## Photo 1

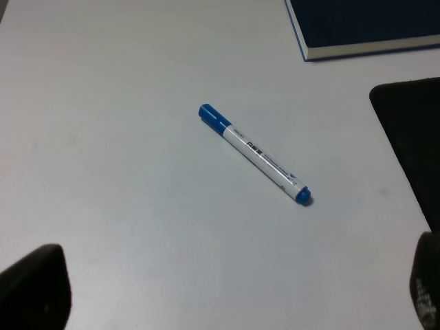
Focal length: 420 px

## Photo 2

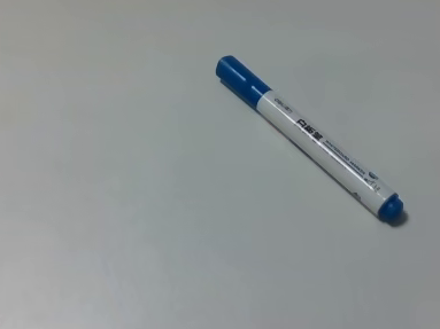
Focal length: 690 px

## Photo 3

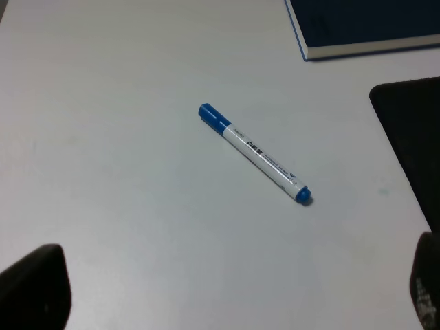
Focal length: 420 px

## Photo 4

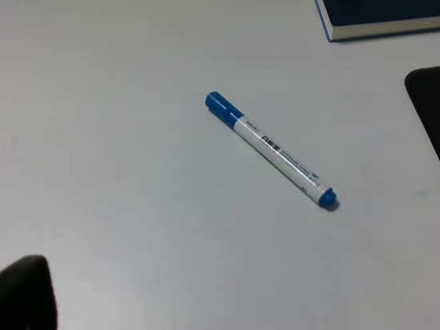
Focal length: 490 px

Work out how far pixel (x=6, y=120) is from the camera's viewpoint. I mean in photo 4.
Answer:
approx. 16.4 inches
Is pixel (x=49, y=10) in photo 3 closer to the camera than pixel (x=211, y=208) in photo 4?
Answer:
no
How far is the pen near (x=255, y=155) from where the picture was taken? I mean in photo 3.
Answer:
approx. 15.1 inches
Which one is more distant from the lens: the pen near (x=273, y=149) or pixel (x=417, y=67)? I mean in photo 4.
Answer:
pixel (x=417, y=67)
